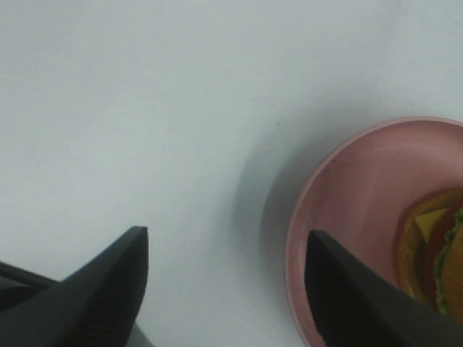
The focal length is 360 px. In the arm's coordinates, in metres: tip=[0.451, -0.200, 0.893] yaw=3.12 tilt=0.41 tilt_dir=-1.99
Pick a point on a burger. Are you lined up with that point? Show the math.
Burger: pixel (428, 249)
Going straight down, the gripper lands at: (193, 205)
Error right in the image ~ 0.141 m
Error up in the image ~ -0.022 m
Image right, in the arm's axes = (cos(yaw), sin(yaw)) = (cos(3.12), sin(3.12)) = (-1.000, 0.022)
Image up, in the arm's axes = (-sin(yaw), cos(yaw)) = (-0.022, -1.000)
Move = error right * image right + error up * image up = 0.141 * (-1.000, 0.022) + (-0.022) * (-0.022, -1.000) = (-0.141, 0.025) m
Goal = tip + move = (0.451, -0.200) + (-0.141, 0.025) = (0.310, -0.175) m
Length of the move = sqrt((-0.141)**2 + 0.025**2) = 0.143 m
Lined up (within 0.02 m)? 0.143 >= 0.02, so no
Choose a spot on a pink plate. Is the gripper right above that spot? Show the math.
Pink plate: pixel (404, 159)
Going straight down, the gripper lands at: (193, 205)
Error right in the image ~ 0.158 m
Error up in the image ~ 0.034 m
Image right, in the arm's axes = (cos(yaw), sin(yaw)) = (cos(3.12), sin(3.12)) = (-1.000, 0.022)
Image up, in the arm's axes = (-sin(yaw), cos(yaw)) = (-0.022, -1.000)
Move = error right * image right + error up * image up = 0.158 * (-1.000, 0.022) + 0.034 * (-0.022, -1.000) = (-0.159, -0.031) m
Goal = tip + move = (0.451, -0.200) + (-0.159, -0.031) = (0.292, -0.231) m
Length of the move = sqrt((-0.159)**2 + (-0.031)**2) = 0.162 m
Lined up (within 0.02 m)? 0.162 >= 0.02, so no
